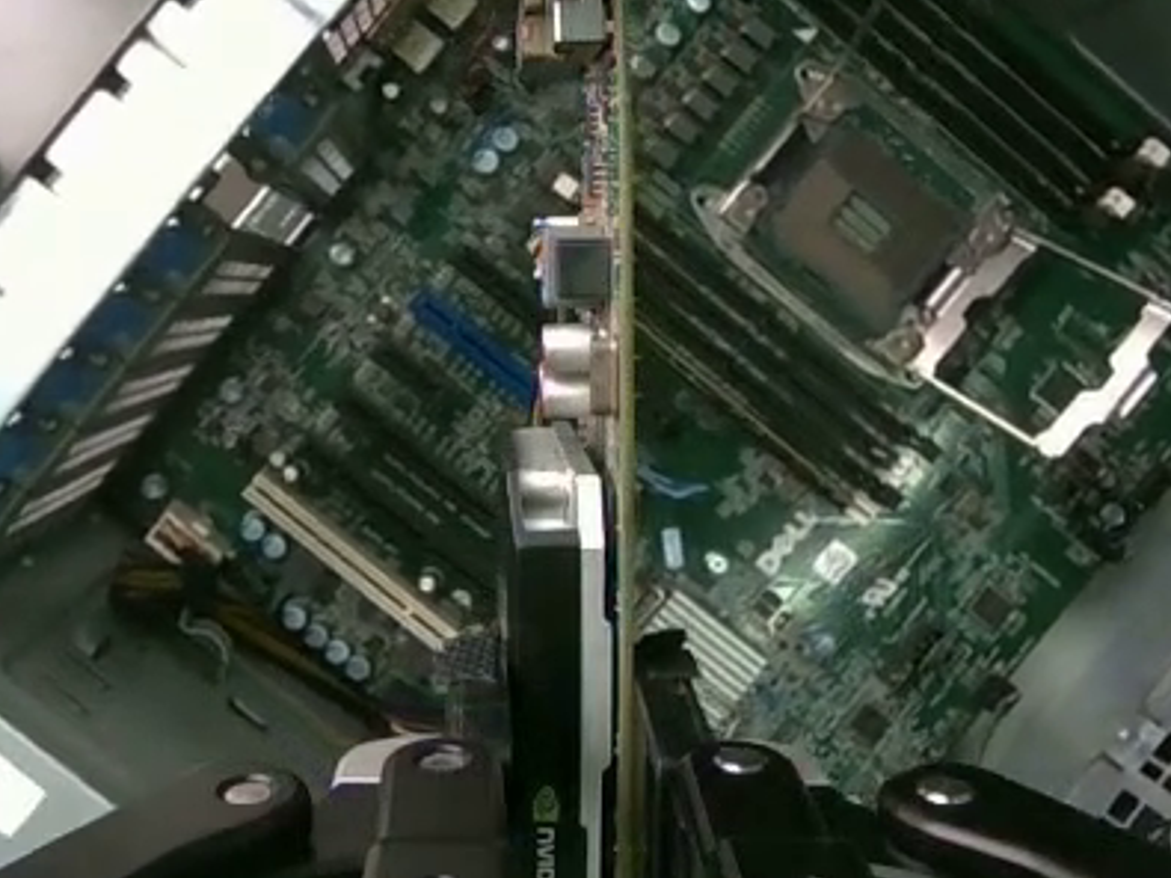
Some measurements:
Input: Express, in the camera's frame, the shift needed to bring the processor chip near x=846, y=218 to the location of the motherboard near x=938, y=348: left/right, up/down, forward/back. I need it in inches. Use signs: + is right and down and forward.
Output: 1.1, 1.8, -0.3
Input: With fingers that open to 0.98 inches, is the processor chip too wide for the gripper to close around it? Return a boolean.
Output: True
